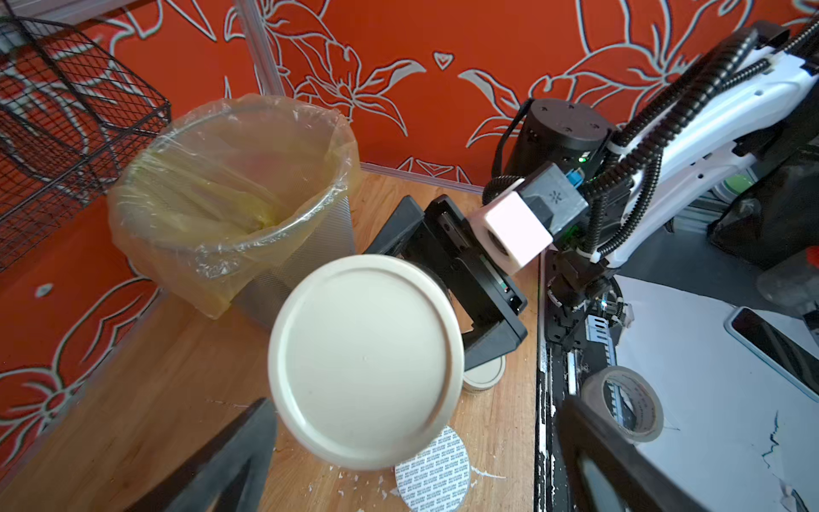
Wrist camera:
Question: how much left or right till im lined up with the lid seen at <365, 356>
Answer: 2.0 cm to the left

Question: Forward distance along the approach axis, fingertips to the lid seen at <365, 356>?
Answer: 2.4 cm

